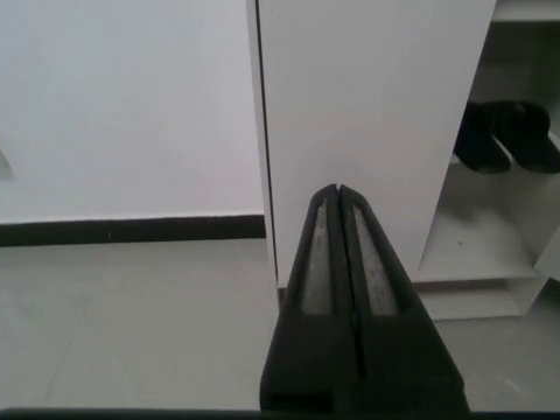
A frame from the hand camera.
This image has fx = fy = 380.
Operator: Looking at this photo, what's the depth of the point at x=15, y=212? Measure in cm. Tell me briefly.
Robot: 89.0 cm from the camera.
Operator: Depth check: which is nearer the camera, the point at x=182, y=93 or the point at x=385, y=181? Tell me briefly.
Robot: The nearer one is the point at x=385, y=181.
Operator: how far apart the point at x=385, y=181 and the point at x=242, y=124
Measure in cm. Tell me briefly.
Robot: The distance is about 34.8 cm.
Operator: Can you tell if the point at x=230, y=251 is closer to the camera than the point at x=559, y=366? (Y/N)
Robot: N
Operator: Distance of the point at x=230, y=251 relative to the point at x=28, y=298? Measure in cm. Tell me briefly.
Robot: I'd say 43.5 cm.
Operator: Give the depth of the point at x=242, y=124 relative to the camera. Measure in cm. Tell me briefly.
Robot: About 74.7 cm from the camera.
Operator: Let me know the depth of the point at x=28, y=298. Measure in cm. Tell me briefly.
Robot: 84.7 cm.
